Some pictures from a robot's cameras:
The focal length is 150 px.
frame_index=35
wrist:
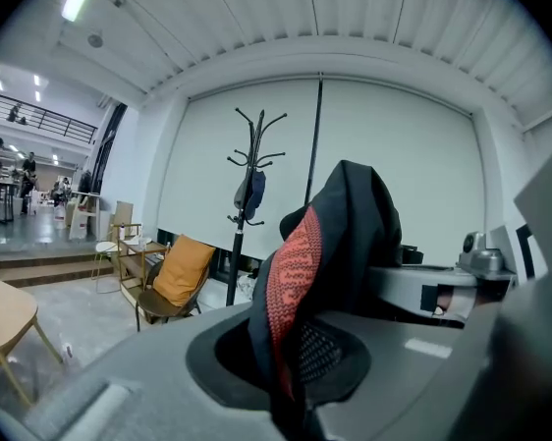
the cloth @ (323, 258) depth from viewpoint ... 9.0 cm
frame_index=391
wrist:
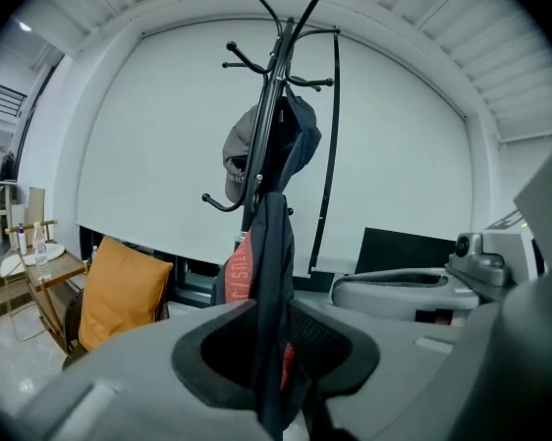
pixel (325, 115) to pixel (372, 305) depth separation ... 60.2 cm
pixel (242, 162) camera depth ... 33.1 cm
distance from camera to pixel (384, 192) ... 71.6 cm
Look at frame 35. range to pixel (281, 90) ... 125.6 cm
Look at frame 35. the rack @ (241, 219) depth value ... 81.1 cm
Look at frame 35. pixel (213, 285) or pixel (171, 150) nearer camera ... Pixel (213, 285)
